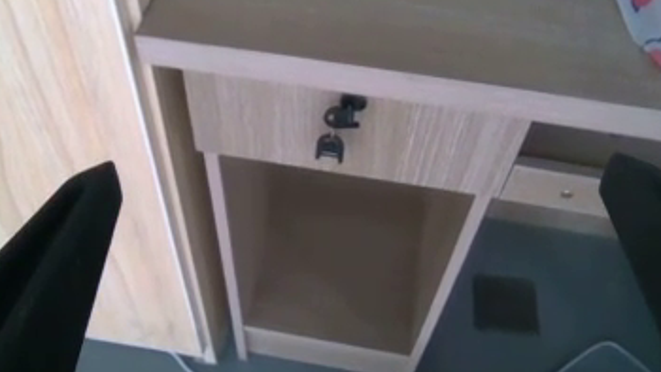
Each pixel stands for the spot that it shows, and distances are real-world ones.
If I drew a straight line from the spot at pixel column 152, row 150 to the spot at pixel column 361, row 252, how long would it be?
55.4 cm
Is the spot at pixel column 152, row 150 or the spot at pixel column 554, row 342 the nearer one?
the spot at pixel column 152, row 150
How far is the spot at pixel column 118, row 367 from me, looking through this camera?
107.3 cm
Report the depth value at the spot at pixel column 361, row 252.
107.1 cm
